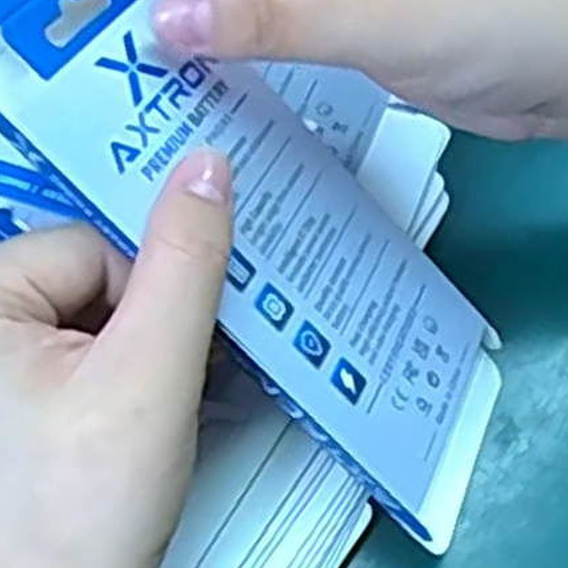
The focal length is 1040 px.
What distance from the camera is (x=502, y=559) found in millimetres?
315

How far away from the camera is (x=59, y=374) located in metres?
0.217

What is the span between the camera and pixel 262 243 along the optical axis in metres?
0.261

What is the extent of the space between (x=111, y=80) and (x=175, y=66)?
0.022 meters

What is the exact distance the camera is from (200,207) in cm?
23.4

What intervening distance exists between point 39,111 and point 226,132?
5.5cm

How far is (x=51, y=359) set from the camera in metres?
0.219

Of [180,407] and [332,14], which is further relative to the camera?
[332,14]

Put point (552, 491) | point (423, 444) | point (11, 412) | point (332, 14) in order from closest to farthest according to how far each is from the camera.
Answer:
point (11, 412)
point (332, 14)
point (423, 444)
point (552, 491)

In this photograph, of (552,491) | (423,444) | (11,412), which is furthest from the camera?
(552,491)

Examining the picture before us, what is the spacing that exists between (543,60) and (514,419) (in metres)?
0.126

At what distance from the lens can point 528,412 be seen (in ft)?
1.090

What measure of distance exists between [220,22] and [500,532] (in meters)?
0.174

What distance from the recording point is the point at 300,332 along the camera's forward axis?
257mm

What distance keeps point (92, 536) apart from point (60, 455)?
0.018 m

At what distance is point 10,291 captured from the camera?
0.733 feet

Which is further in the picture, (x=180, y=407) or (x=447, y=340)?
(x=447, y=340)

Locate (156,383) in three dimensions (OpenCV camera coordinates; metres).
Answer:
(-0.027, 0.021, 0.218)

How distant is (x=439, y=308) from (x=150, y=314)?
0.108m

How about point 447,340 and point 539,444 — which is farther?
point 539,444

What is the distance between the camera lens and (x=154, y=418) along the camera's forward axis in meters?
0.217

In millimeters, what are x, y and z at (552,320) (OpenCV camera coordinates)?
(90, 12, 347)

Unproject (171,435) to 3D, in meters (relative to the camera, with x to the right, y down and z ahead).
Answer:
(-0.024, 0.032, 0.220)
